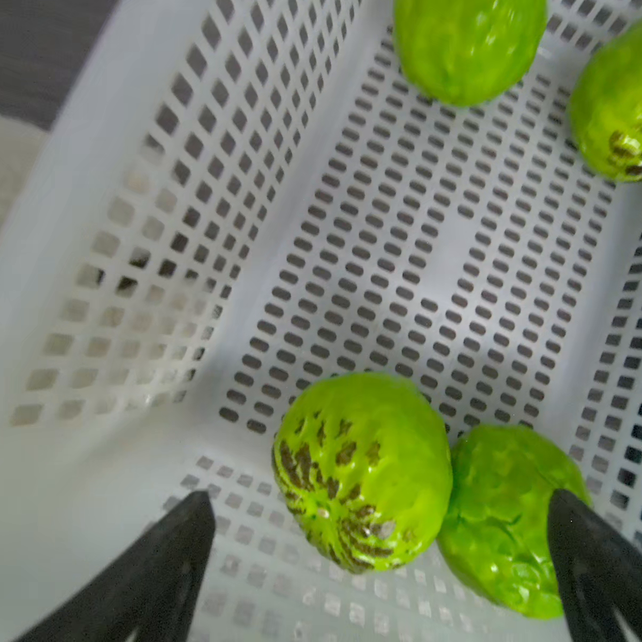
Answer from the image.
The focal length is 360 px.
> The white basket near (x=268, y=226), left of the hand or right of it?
left
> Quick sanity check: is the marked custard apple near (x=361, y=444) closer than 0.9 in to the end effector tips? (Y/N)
N
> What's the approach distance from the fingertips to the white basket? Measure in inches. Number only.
5.0
